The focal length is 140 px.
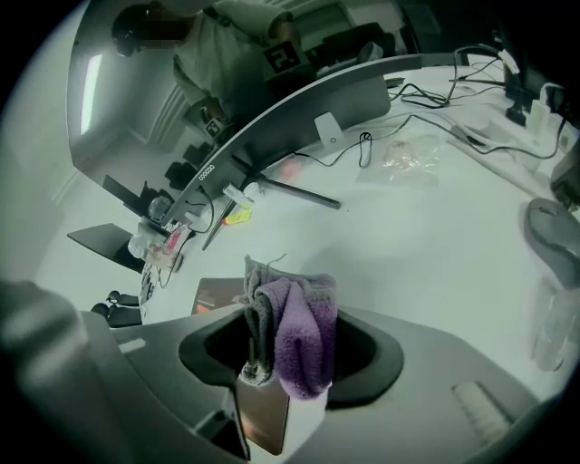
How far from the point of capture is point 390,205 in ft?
0.386

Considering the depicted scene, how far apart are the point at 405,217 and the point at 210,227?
402mm

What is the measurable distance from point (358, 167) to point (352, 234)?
0.337 feet

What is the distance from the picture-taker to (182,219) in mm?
513

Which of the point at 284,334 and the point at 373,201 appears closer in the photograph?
the point at 284,334

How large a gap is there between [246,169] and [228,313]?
0.276 m

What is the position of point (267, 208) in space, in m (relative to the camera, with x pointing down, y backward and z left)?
(-0.044, -0.235, 0.039)

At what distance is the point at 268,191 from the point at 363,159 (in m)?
0.179

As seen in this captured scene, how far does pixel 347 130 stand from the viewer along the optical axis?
0.211 metres

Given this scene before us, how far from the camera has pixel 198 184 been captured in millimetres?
211

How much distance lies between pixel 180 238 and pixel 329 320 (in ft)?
2.369

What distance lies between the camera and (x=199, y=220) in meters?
0.476

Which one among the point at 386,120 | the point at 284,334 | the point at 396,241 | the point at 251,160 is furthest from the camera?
the point at 251,160

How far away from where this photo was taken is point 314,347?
0.210 ft

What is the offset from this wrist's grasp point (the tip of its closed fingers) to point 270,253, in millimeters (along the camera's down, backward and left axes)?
(-28, -71, 18)

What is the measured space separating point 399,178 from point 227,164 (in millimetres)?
289

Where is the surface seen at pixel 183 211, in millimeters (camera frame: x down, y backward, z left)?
(-90, -463, 424)

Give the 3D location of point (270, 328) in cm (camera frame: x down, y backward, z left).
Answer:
(6.2, -7.9, 1.3)

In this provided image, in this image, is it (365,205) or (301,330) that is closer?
(301,330)

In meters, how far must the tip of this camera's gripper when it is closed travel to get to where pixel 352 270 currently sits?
0.065

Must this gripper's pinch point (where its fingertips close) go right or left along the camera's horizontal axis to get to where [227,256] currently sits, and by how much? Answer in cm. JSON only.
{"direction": "left", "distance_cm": 10.8}

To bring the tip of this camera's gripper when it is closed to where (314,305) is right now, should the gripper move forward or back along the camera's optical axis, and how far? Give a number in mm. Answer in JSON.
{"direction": "back", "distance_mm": 25}

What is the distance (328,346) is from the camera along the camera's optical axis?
0.070 m

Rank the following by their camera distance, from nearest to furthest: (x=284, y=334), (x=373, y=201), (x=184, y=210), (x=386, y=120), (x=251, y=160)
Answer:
(x=284, y=334)
(x=373, y=201)
(x=386, y=120)
(x=251, y=160)
(x=184, y=210)

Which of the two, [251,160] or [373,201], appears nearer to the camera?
[373,201]

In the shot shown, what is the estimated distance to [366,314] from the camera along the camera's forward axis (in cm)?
7.5

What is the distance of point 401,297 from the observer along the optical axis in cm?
8.0
